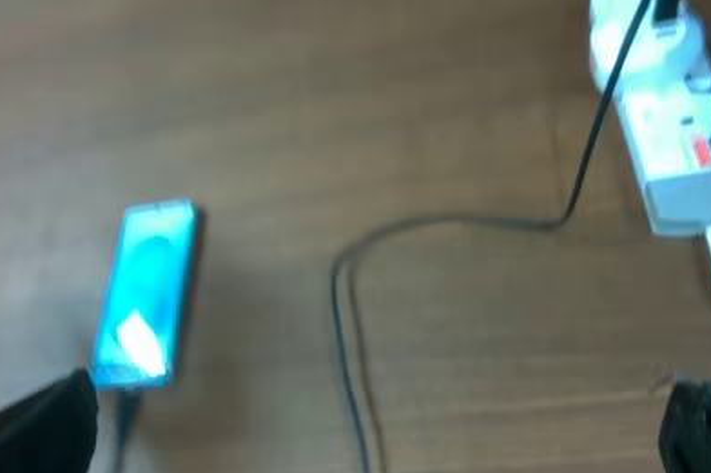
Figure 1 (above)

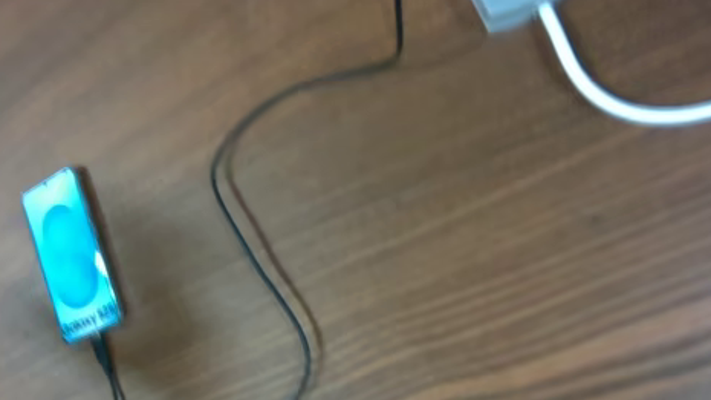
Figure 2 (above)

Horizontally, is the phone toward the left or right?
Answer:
left
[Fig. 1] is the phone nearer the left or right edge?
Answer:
left
